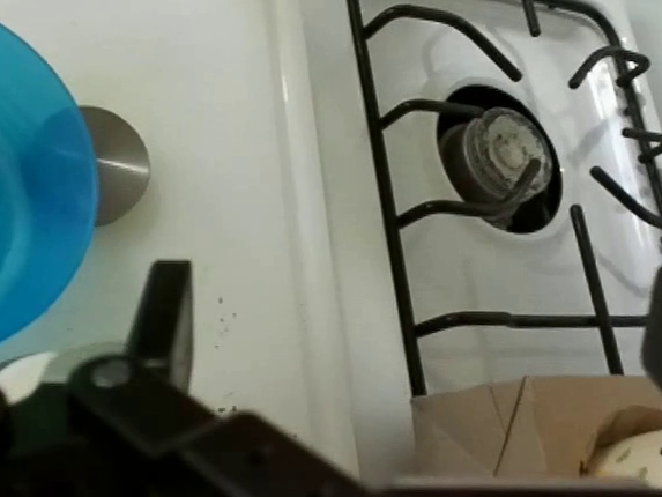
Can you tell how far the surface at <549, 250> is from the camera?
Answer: Approximately 51.2 cm
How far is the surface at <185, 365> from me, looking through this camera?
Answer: Approximately 14.4 cm
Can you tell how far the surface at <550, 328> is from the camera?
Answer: Approximately 46.6 cm
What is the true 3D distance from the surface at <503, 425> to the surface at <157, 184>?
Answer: Approximately 16.4 cm
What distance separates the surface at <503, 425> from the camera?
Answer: Approximately 33.8 cm
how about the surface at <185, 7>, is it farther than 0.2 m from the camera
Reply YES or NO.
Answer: YES
